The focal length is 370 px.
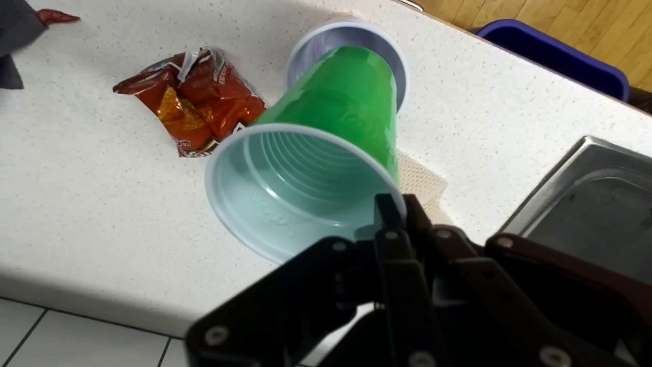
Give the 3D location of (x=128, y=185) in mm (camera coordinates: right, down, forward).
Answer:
(-265, 3, 493)

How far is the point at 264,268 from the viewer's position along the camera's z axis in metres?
0.57

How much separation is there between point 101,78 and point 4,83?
105 millimetres

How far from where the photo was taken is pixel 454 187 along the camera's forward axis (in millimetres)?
477

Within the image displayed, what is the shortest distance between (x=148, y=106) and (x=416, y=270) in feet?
1.05

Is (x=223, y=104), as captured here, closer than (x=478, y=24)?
Yes

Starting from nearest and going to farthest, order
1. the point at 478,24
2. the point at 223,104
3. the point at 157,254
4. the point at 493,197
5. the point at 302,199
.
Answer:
the point at 302,199 → the point at 223,104 → the point at 493,197 → the point at 157,254 → the point at 478,24

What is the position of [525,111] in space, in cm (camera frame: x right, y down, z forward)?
(22.1, -8.1, 41.8)

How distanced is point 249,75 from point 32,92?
9.85 inches

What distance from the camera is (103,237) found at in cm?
54.7

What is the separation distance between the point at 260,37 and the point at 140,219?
31.4cm

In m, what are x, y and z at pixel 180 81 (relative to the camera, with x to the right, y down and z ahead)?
(-0.140, -0.096, 0.352)

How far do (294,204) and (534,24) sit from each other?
1183mm

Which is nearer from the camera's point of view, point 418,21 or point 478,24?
point 418,21

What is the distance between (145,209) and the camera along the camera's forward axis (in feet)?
1.69

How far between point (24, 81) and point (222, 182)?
39.6 centimetres

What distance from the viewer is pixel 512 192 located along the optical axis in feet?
1.57

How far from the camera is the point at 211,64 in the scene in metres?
0.33

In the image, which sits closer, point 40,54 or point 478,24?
point 40,54

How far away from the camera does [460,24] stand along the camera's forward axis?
3.603ft

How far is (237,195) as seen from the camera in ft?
0.60

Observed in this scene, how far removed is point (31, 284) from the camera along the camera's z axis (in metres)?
0.61

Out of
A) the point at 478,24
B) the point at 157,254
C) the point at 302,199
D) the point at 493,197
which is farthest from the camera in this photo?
the point at 478,24
